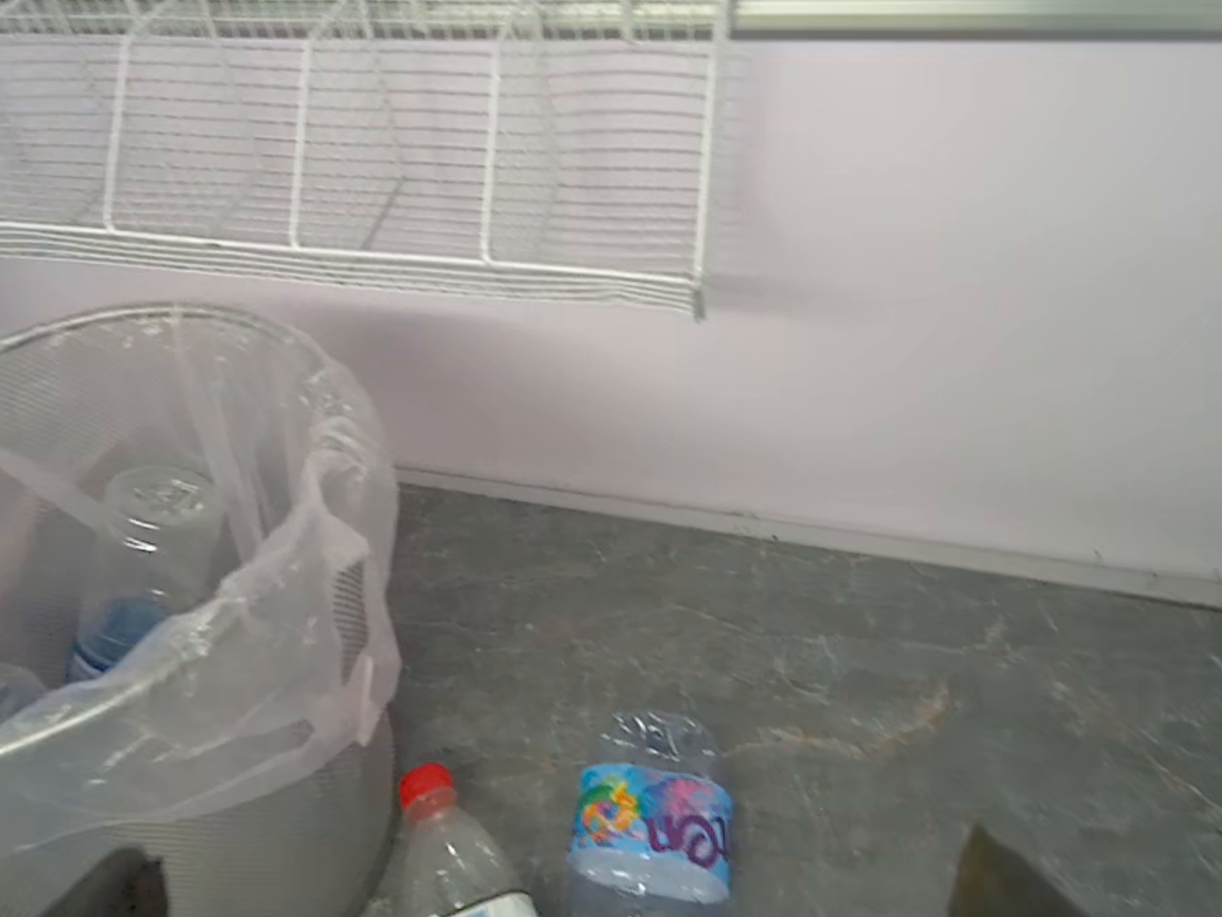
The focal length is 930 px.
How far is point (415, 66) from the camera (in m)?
0.577
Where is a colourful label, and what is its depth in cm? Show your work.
Location: (648, 811)
Edge pixels: (578, 806), (731, 835)
Apparent size = √((731 − 578)² + (835 − 806)²) = 156 px
True size ≈ 8.6 cm
Depth = focal length × true size ÷ apparent size = 930 × 8.6 ÷ 156 = 51.3 cm
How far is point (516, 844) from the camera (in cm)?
55.9
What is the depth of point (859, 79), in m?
0.521
